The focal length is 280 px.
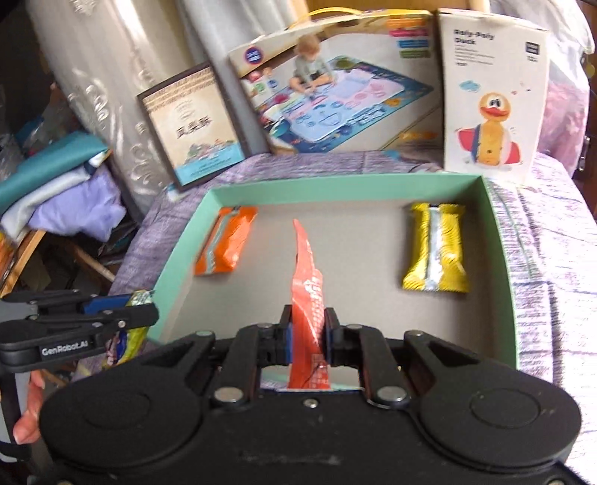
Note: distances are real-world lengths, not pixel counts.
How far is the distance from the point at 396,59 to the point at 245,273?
36.4 cm

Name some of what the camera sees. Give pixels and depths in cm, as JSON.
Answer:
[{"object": "yellow snack pack", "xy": [435, 254], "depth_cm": 26.9}, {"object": "orange snack pack", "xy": [224, 243], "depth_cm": 36.5}, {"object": "shallow mint-green box", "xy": [175, 257], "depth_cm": 33.9}, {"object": "red snack bag", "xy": [306, 276], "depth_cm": 13.8}]

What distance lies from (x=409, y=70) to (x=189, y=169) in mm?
440

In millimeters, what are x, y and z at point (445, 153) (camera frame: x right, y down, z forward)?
(199, -134, 353)

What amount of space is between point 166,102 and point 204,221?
261 millimetres

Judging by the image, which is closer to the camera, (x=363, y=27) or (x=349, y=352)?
(x=349, y=352)

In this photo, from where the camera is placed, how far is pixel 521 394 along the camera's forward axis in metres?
0.044

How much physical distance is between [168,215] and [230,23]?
1.188ft

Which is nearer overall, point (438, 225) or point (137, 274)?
point (438, 225)

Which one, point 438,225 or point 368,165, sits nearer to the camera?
point 438,225

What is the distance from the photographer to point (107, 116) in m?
0.396

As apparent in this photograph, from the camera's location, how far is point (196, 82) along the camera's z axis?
41.6cm

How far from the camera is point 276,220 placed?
1.288ft

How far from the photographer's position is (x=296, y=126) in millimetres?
450

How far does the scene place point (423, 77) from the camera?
322 millimetres

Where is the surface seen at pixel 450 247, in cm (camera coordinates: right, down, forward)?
(15.1, 0.1, 26.7)

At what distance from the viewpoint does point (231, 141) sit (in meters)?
0.501

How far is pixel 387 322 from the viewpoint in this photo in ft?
0.856
